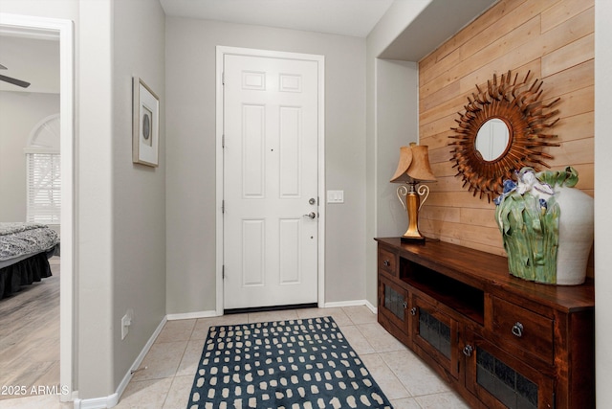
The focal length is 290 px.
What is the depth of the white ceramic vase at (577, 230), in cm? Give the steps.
Opposite edges: (574, 187), (574, 285)
True size ≈ 38.6 cm
Apparent size = 285 − 187 = 98 px
Depth = focal length × true size ÷ apparent size = 290 × 38.6 ÷ 98 = 114.2 cm
